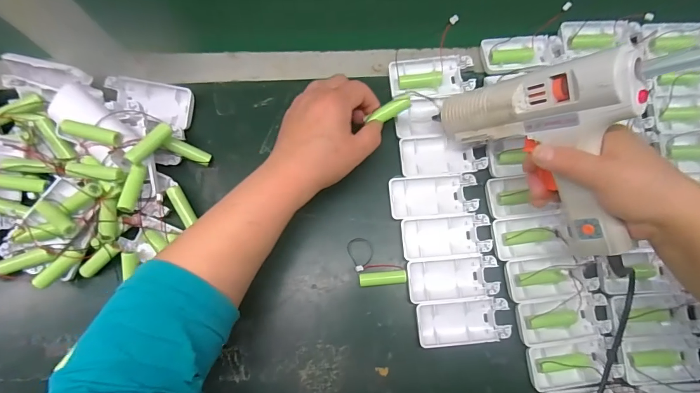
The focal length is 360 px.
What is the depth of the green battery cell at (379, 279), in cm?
38.2
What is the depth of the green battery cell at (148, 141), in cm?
35.1
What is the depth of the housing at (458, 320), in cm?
37.6
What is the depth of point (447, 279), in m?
0.374
